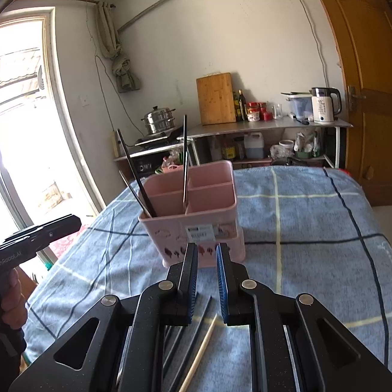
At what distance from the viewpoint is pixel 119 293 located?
27.2cm

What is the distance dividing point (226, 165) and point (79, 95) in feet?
4.781

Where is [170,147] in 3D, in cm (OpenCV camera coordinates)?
(-17.5, -33.5, 126.1)

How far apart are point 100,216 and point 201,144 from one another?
3.392ft

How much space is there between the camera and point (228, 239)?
260 mm

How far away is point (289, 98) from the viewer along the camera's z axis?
3.547 feet

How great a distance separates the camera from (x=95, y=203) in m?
1.413

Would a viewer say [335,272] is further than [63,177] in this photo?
No

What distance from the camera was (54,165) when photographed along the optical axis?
98.96 inches

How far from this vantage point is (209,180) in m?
0.309

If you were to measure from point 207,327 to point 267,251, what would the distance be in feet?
0.514

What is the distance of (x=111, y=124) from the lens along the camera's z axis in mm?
1413

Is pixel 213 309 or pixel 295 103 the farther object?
pixel 295 103

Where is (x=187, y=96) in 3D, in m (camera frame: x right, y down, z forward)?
(-0.086, -0.896, 1.489)

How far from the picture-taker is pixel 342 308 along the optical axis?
5.77 inches

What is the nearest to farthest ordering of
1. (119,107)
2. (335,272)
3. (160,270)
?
1. (335,272)
2. (160,270)
3. (119,107)

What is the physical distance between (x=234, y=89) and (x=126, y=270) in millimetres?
1514
